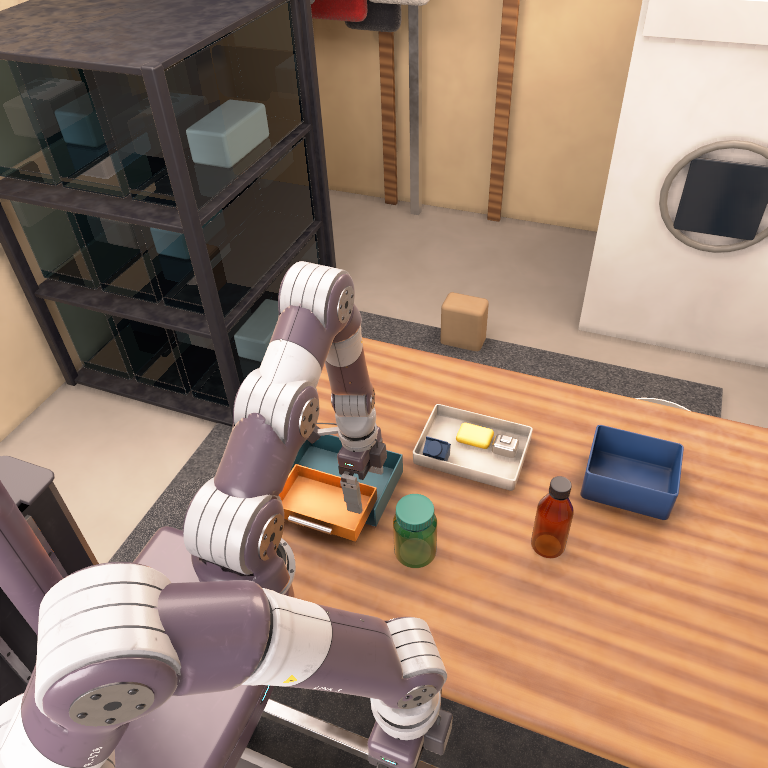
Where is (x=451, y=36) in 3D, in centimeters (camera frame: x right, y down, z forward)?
(32.0, -164.7, 327.8)

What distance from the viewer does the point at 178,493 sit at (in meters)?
2.430

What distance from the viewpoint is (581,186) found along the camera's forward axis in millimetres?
3514

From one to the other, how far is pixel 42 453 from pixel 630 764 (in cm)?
231.4

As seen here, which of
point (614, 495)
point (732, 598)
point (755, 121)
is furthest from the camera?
point (755, 121)

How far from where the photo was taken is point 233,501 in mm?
848

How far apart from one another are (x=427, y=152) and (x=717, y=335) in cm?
177.8

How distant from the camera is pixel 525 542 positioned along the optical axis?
4.310ft

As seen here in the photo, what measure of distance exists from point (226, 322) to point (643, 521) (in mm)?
1566

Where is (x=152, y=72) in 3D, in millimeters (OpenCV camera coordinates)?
(-583, -785, 1742)

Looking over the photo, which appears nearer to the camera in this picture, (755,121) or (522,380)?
(522,380)

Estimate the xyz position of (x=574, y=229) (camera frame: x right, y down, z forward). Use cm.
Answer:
(101.1, -82.0, 367.0)

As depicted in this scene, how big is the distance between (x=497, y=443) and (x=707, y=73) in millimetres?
1579

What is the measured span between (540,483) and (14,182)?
2024 mm

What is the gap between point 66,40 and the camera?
76.92 inches

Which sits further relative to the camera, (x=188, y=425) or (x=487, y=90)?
(x=487, y=90)

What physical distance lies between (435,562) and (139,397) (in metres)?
1.863

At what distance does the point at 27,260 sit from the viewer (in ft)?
8.502

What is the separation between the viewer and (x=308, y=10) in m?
2.366

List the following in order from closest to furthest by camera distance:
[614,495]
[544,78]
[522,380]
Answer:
[614,495]
[522,380]
[544,78]

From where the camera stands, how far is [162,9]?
2157 mm

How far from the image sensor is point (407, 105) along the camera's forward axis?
3.582 metres
